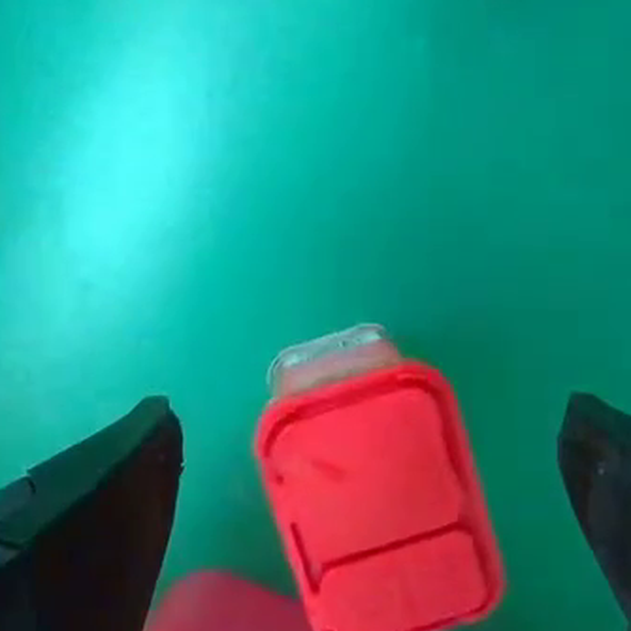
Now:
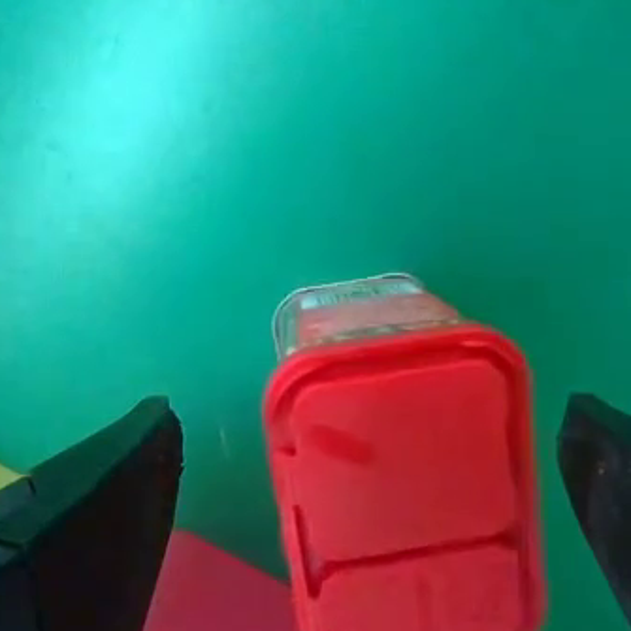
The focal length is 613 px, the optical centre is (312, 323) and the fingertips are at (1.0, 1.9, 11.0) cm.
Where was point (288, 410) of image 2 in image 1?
[273, 447]
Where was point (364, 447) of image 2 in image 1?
[337, 468]
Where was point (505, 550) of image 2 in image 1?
[462, 535]
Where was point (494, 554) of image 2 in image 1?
[453, 539]
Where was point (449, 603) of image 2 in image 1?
[424, 583]
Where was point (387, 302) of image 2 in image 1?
[347, 351]
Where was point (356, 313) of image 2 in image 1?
[324, 363]
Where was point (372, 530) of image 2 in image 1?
[354, 532]
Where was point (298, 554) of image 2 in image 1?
[299, 561]
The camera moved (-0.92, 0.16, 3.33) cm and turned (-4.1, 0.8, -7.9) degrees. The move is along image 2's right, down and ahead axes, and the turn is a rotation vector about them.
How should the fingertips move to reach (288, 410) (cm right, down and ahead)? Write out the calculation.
Same point in image 1: (273, 447)
Lens distortion: small
With the camera's turn undone = (273, 447) rotated by (4.1, -0.8, 7.9) degrees = (251, 395)
Parallax in x = 251 - 288 = -37 px
Pixels from centre = 251 - 312 = -61 px
Depth = (focal length * move right - pixels from centre * move ahead) / parallax = (613 * (-0.92) - (-61) * 3.33) / (-37) = (-563.96 - (-203.13)) / (-37) = -360.83 / (-37) = 9.8 cm
Right of the camera = (x - centre x) * depth / focal length = (288 - 312) * 9.8 / 613 = -0.4 cm
Down from the camera = (y - centre y) * depth / focal length = (410 - 323) * 9.8 / 613 = 1.4 cm
Offset = (right, down, depth) - fingertips = (-0.4, 1.4, 9.8) - (1.0, 1.9, 11.0) = (-1.4, -0.5, -1.2) cm
Would closing now pinch that exact spot? yes
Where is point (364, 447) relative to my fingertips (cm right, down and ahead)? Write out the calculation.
Same point in image 1: (337, 468)
Lens distortion: small
With the camera's turn undone = (337, 468) rotated by (4.1, -0.8, 7.9) degrees = (311, 424)
Parallax in x = 311 - 364 = -53 px
Pixels from centre = 311 - 312 = -1 px
Depth = (focal length * move right - pixels from centre * move ahead) / parallax = (613 * (-0.92) - (-1) * 3.33) / (-53) = (-563.96 - (-3.33)) / (-53) = -560.63 / (-53) = 10.6 cm
Right of the camera = (x - centre x) * depth / focal length = (364 - 312) * 10.6 / 613 = 0.9 cm
Down from the camera = (y - centre y) * depth / focal length = (447 - 323) * 10.6 / 613 = 2.1 cm
Offset = (right, down, depth) - fingertips = (0.9, 2.1, 10.6) - (1.0, 1.9, 11.0) = (-0.1, 0.2, -0.4) cm
Would closing now pinch that exact spot? yes
